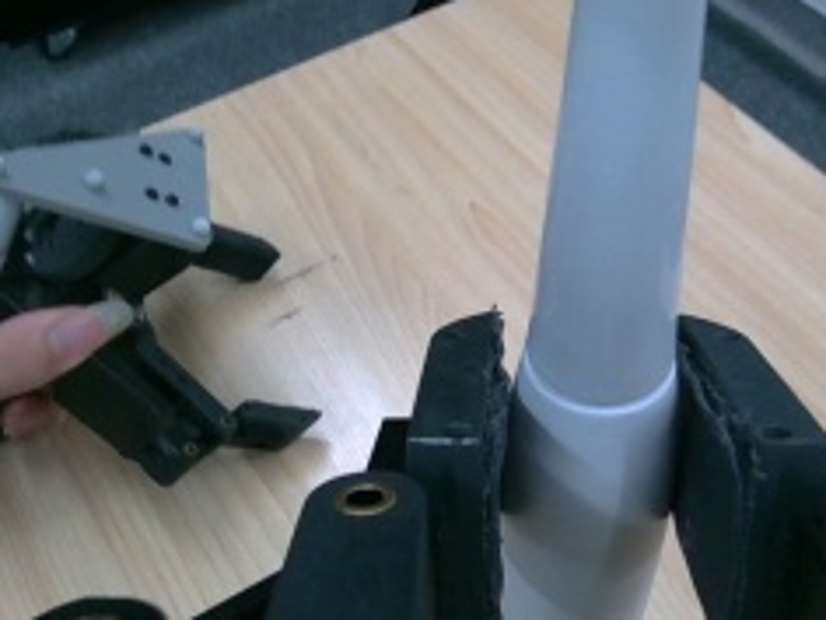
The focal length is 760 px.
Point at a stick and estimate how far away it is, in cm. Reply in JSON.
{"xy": [617, 173], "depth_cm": 7.7}
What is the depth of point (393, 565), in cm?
6.2
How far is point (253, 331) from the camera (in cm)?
37.3
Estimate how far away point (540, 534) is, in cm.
9.5
